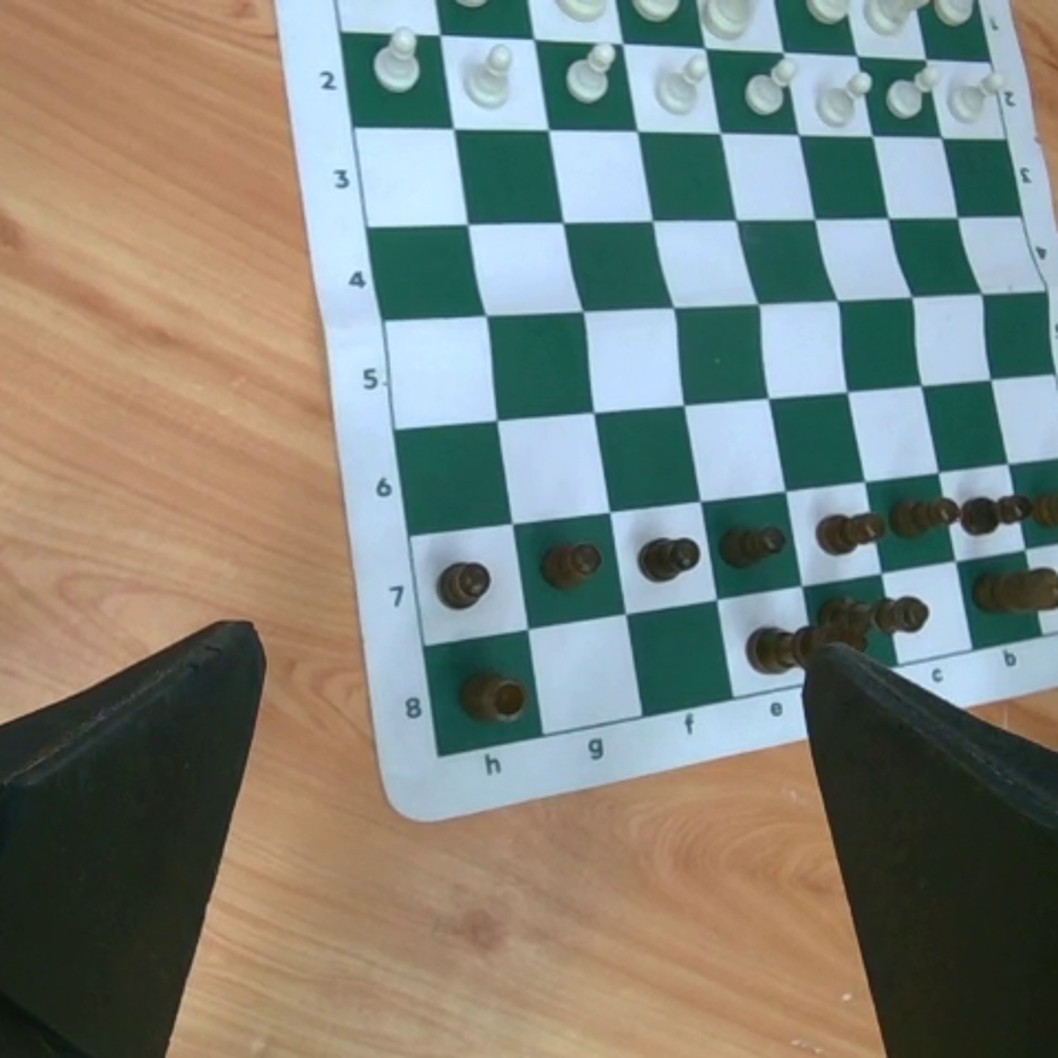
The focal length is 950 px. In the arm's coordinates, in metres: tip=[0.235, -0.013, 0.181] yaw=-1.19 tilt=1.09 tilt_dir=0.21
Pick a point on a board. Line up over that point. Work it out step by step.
Board: pixel (706, 320)
Going straight down, the gripper lands at: (376, 688)
Gap right in the picture: about 0.119 m
Gap up in the picture: about 0.142 m
Picture right, in the arm's axes = (cos(yaw), sin(yaw)) = (cos(-1.19), sin(-1.19)) = (0.372, -0.928)
Picture up, in the arm's axes = (-sin(yaw), cos(yaw)) = (0.928, 0.372)
Move = gap right * picture right + gap up * picture up = 0.119 * (0.372, -0.928) + 0.142 * (0.928, 0.372) = (0.176, -0.058) m
Goal = tip + move = (0.235, -0.013) + (0.176, -0.058) = (0.411, -0.071) m
Distance to move = sqrt(0.176^2 + (-0.058)^2) = 0.185 m
Lined up to begin with (within 0.02 m)? 0.185 >= 0.02, so no
